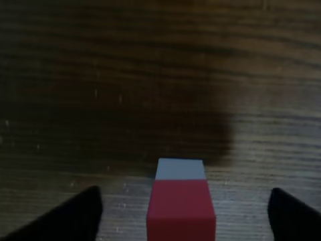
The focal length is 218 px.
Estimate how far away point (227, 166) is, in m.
0.131
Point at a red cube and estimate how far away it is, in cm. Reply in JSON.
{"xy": [181, 211], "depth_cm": 8.1}
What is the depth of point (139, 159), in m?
0.128
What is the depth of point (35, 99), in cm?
11.8
